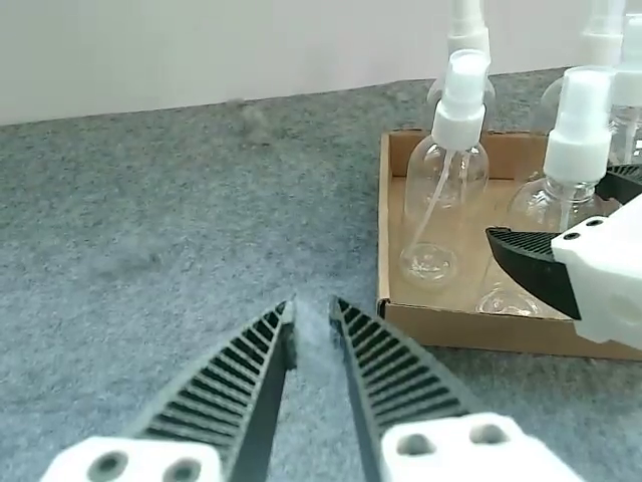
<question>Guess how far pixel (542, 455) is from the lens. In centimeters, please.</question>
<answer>It's 7.1 cm away.</answer>
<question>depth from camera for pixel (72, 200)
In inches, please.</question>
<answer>It's 13.9 in away.</answer>
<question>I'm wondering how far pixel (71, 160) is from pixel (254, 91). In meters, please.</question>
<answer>Looks like 0.172 m.</answer>
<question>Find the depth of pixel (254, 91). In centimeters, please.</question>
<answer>43.5 cm.</answer>
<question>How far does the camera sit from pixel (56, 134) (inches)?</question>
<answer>It's roughly 16.3 in from the lens.</answer>
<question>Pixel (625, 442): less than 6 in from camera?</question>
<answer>no</answer>
